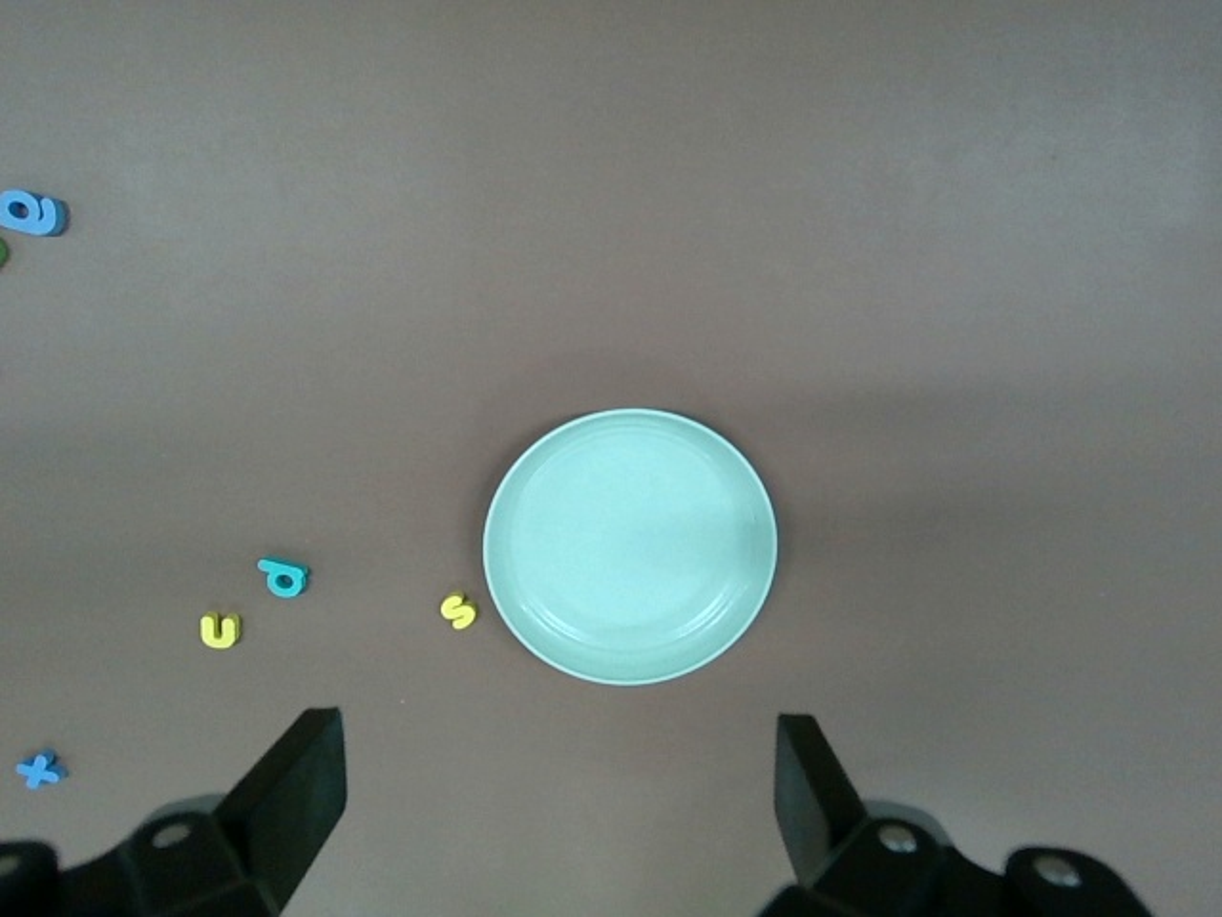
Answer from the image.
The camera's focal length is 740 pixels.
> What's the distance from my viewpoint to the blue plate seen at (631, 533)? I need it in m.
0.511 metres
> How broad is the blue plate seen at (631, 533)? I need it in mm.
198 millimetres
